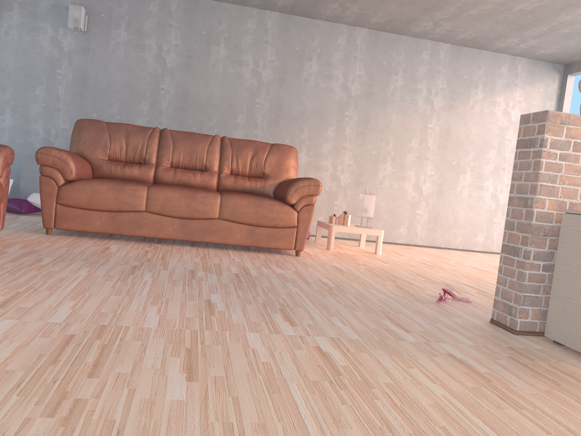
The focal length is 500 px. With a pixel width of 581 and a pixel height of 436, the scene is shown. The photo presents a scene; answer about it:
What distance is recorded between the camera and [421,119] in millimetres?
6062

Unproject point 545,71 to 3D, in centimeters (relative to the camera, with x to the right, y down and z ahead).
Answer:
(320, -183, 632)

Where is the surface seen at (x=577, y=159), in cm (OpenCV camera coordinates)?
(135, -27, 236)

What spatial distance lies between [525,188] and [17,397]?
2.23 m

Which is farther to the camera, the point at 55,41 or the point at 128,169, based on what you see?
the point at 55,41

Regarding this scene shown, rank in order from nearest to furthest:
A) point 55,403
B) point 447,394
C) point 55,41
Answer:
point 55,403 → point 447,394 → point 55,41

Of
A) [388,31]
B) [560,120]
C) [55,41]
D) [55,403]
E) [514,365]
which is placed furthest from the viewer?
[388,31]

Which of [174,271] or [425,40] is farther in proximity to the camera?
[425,40]

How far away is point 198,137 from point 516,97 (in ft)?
13.4

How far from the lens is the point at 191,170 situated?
15.2 feet

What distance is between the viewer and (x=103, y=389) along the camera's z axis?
51.3 inches

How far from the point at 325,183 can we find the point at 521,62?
9.52ft

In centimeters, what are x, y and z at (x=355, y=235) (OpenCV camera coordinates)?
(78, 21, 603)

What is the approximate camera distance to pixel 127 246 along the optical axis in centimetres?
367

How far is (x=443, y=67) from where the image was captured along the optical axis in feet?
19.9

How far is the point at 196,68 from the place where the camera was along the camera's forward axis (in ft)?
18.1

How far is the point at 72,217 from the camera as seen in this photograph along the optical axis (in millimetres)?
3761

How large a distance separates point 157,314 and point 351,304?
1.04m

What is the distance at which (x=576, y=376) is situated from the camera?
1.86 metres

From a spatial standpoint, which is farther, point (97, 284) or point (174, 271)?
point (174, 271)

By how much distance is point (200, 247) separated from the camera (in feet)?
13.1

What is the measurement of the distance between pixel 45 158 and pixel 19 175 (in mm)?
1904

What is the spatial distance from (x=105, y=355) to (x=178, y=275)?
1.31m
